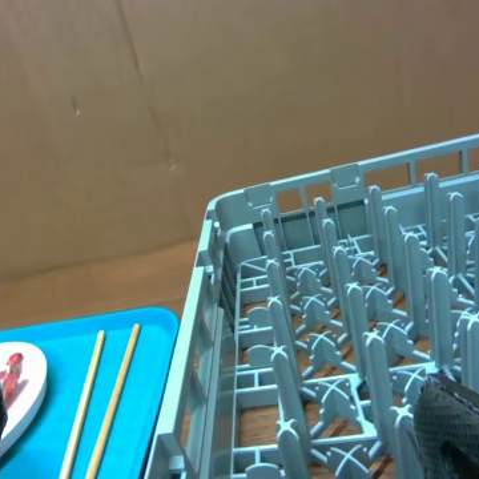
Operator: I'm the arm. In my wrist camera, how far is the chopsticks at (111, 415) above or below where I'm pointing in millimetres?
Robot: down 211
Operator: Is the chopsticks at (111, 415) positioned to the left or right of the gripper in this frame?
Robot: left
Operator: Estimate how much forward motion is left before the fingertips come level with the chopsticks at (111, 415). Use millimetres. Digits only.
Robot: 190
